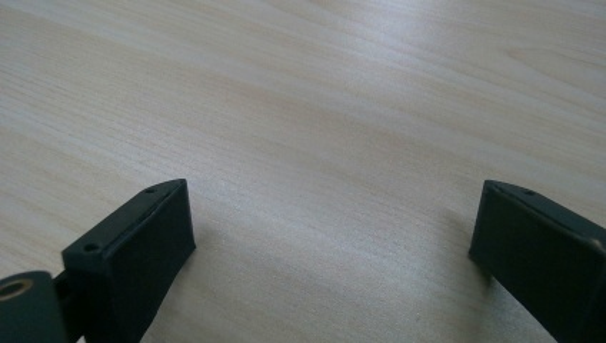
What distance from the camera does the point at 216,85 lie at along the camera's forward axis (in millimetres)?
131

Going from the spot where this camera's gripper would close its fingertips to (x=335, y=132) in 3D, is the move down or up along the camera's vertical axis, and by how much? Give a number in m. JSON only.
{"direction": "up", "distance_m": 0.022}

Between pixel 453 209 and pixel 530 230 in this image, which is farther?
pixel 453 209

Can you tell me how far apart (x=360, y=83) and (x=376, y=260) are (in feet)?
0.241

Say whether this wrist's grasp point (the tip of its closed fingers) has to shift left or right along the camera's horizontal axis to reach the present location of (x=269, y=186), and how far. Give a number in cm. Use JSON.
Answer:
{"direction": "left", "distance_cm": 2.1}

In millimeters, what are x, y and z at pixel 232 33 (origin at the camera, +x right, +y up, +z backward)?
(-33, 65, -146)

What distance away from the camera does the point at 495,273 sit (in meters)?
0.079

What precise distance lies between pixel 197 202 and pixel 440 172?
0.087 m

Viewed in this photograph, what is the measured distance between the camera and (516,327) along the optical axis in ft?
0.292

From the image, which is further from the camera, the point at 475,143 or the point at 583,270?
the point at 475,143

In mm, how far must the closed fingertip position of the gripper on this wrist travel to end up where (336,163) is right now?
10

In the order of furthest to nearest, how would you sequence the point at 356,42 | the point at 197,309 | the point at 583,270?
the point at 356,42, the point at 197,309, the point at 583,270

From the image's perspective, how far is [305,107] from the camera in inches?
4.95

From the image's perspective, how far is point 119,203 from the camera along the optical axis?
0.107 metres

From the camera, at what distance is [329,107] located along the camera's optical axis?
4.95 inches

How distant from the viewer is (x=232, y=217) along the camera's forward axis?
105 millimetres

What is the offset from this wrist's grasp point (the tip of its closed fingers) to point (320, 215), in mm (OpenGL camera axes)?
(-3, -8, 7)

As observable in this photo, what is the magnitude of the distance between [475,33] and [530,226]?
116 millimetres

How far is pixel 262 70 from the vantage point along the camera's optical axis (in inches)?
5.31

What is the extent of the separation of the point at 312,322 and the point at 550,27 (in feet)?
0.562

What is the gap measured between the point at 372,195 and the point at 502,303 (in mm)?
50

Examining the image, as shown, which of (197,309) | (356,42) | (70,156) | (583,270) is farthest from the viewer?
(356,42)

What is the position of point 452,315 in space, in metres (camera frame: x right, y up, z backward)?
(0.044, -0.042, -0.091)

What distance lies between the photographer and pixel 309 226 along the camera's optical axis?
10.3 cm

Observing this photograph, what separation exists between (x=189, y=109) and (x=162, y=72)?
0.025 meters

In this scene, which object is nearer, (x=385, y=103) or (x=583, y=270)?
(x=583, y=270)

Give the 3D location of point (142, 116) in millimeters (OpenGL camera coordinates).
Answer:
(-64, 22, -124)
